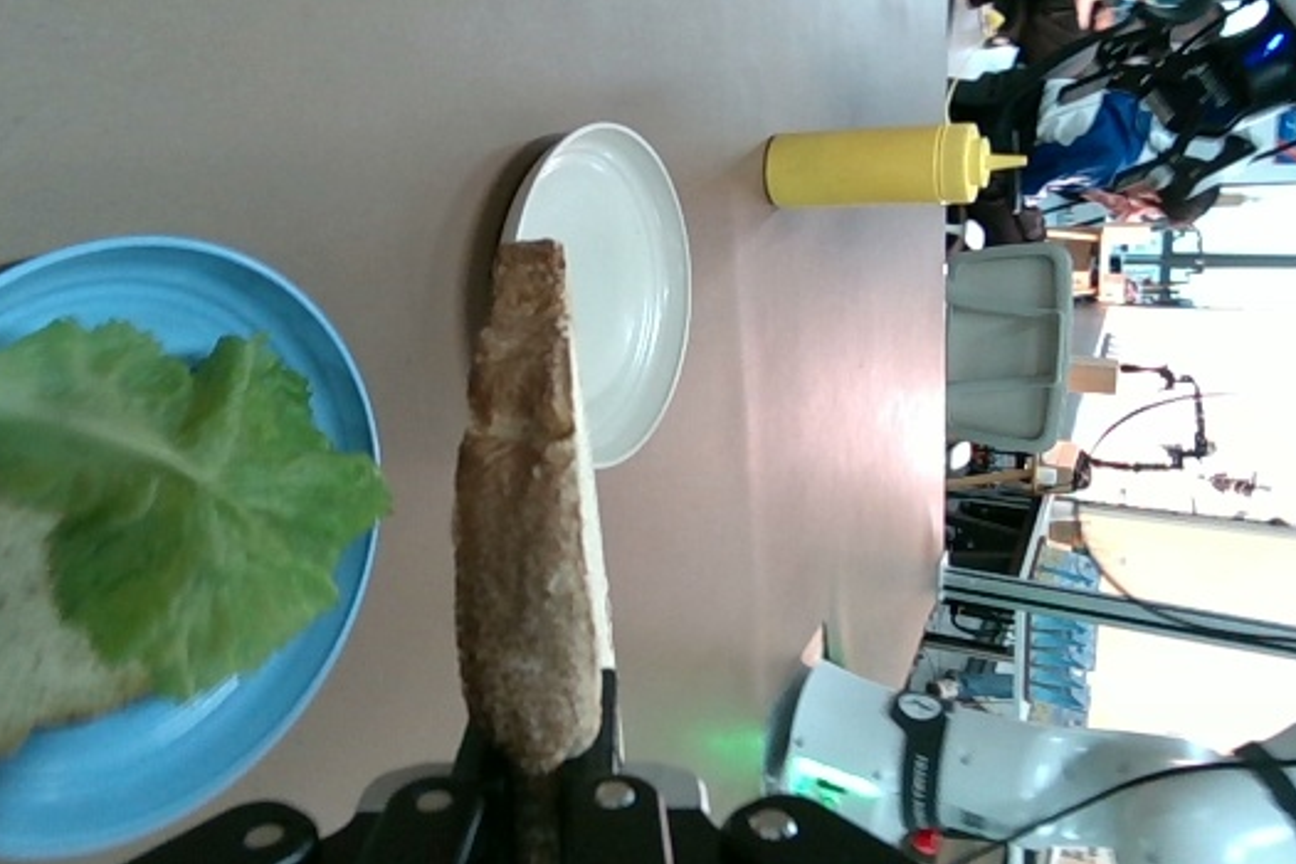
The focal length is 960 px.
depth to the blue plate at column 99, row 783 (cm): 31.9
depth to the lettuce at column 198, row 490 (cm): 32.1
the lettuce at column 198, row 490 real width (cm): 10.4
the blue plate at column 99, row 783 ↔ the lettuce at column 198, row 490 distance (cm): 10.4
